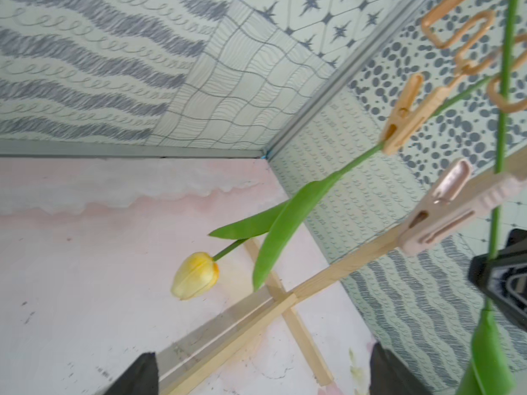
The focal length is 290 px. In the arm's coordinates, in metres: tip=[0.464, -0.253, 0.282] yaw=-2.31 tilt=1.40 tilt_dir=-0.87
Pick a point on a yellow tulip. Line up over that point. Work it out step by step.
Yellow tulip: at (196, 277)
Spot straight below the gripper: below the image
Offset right in the image ≈ 0.017 m
Offset up in the image ≈ 0.118 m
Image right, in the arm's axes = (cos(yaw), sin(yaw)) = (cos(-2.31), sin(-2.31)) = (-0.674, -0.739)
Image up, in the arm's axes = (-sin(yaw), cos(yaw)) = (0.739, -0.674)
Move = offset right × image right + offset up × image up = 0.017 × (-0.674, -0.739) + 0.118 × (0.739, -0.674) = (0.076, -0.092) m
New position = tip + move = (0.464, -0.253) + (0.076, -0.092) = (0.540, -0.345) m
Length of the move = √(0.076² + (-0.092)²) = 0.119 m
Lined up before moving (within 0.02 m)? 0.119 ≥ 0.02, so no
